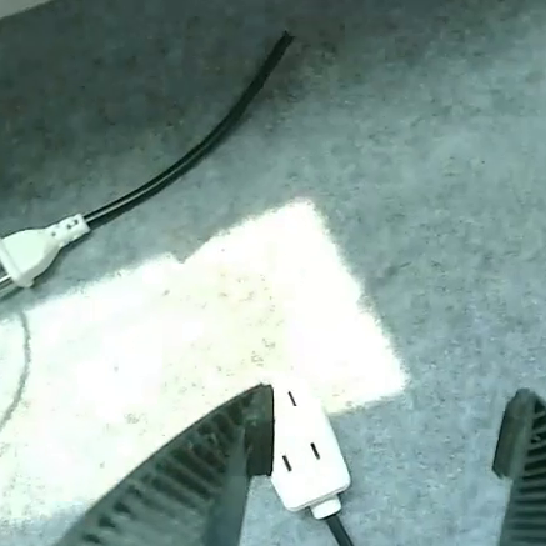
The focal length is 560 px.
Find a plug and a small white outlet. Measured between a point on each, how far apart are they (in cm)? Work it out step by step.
Plug: at (18, 256), depth ~ 24.4 cm
Small white outlet: at (307, 451), depth ~ 22.5 cm
Offset across the image ~ 14.8 cm
Depth offset = 24.4 - 22.5 = 1.9 cm
Total distance = sqrt(offset across the image**2 + depth offset**2) = sqrt(14.8**2 + 1.9**2) = 14.9 cm
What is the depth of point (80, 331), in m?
0.250
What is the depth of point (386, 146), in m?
0.261
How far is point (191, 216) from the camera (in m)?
0.258
